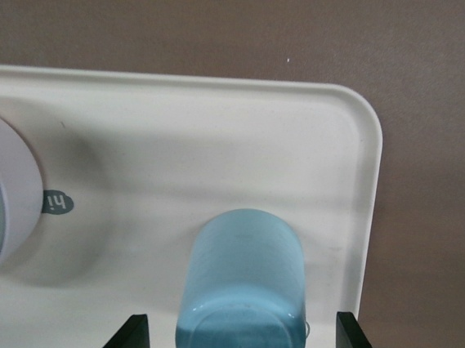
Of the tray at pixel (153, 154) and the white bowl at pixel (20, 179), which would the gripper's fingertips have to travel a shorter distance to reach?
the tray
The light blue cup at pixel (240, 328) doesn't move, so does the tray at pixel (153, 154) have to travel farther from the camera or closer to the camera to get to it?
closer
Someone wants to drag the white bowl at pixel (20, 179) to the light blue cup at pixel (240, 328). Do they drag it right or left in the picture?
right
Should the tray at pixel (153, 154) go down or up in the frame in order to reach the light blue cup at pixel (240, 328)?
down
